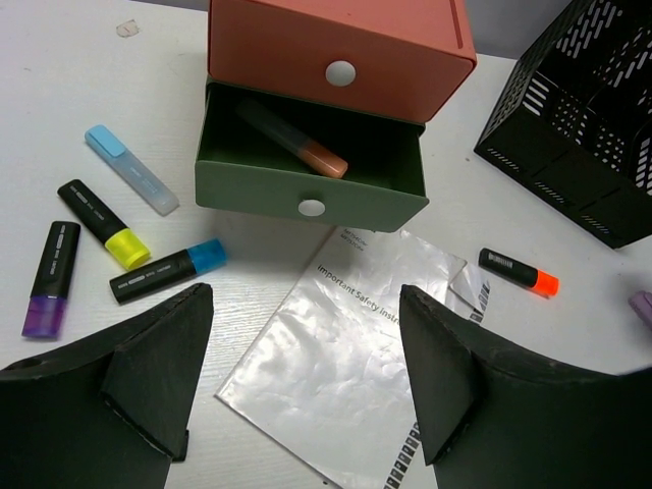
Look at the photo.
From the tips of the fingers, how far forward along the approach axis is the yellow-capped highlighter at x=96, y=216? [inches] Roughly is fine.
The yellow-capped highlighter at x=96, y=216: 7 inches.
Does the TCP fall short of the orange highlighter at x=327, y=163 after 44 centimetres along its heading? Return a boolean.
false
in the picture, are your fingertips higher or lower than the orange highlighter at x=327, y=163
The fingertips are lower in the picture.
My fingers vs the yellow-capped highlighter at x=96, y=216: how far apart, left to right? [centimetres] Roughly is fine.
20 centimetres to the left, approximately.
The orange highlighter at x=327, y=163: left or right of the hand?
From what I can see, right.
